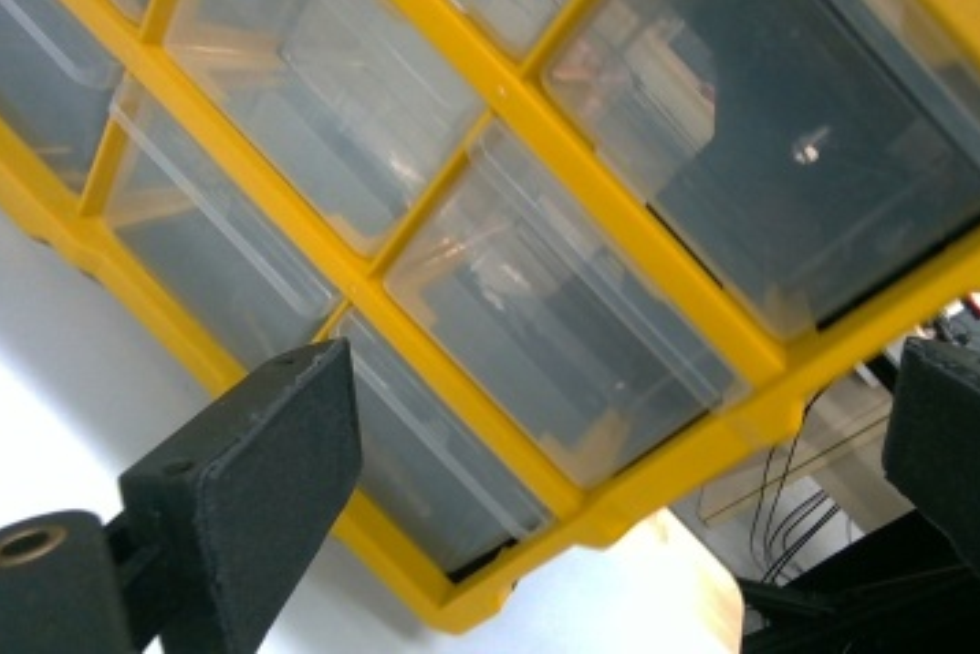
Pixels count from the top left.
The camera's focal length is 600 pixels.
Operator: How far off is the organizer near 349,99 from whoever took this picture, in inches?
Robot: roughly 8.0 in
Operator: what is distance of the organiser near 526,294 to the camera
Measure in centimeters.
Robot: roughly 20.6 cm
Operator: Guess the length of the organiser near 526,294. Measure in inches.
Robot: roughly 4.3 in
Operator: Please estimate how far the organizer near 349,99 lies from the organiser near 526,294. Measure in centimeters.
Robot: roughly 9.1 cm
